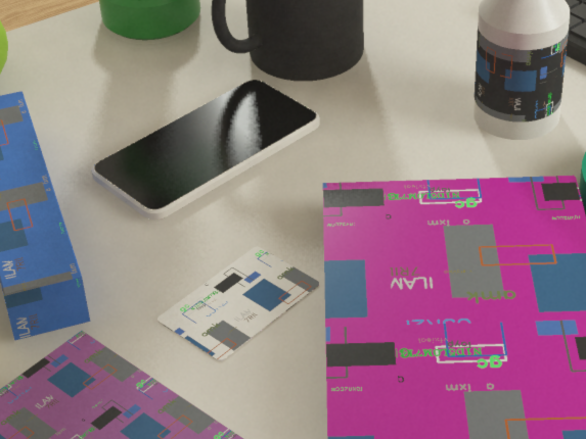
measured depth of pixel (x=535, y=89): 898 millimetres
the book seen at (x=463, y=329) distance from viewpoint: 757 millimetres
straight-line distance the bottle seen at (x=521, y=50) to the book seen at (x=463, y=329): 215 millimetres
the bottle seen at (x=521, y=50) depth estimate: 878 millimetres
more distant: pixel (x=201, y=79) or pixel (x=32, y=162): pixel (x=201, y=79)
